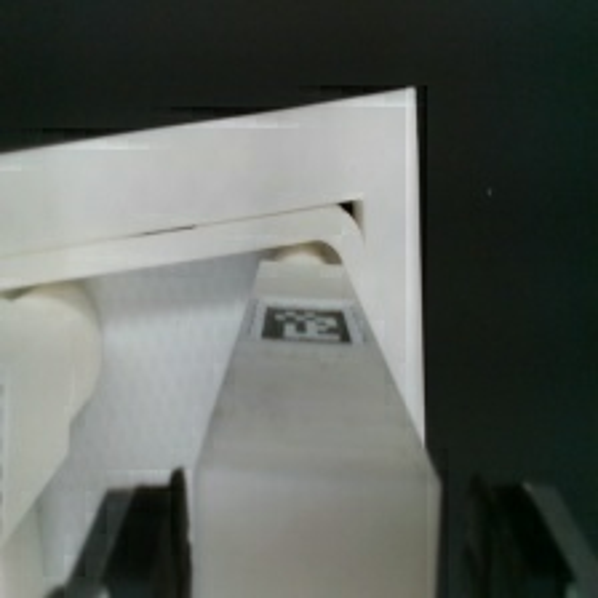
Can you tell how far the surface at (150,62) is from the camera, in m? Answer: Maybe 0.174 m.
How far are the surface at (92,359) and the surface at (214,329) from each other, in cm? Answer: Roughly 4.9 cm in a straight line.
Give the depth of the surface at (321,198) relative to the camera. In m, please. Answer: The surface at (321,198) sits about 0.156 m away.
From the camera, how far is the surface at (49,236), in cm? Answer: Maybe 15.5 cm.
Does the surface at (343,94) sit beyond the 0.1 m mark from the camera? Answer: yes
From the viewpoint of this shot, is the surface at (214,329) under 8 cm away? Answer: no
